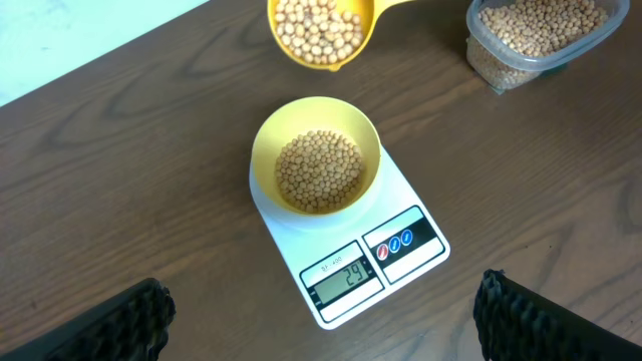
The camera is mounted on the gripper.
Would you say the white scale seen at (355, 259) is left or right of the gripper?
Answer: Right.
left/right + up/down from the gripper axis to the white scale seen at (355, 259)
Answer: Right by 3.2 cm; down by 14.2 cm.
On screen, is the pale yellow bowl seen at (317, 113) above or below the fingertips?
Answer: Above.
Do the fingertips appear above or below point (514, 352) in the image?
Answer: Above.
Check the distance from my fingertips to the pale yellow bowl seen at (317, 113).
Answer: 26.0 cm.
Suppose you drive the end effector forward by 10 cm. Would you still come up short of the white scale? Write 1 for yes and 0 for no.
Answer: 1
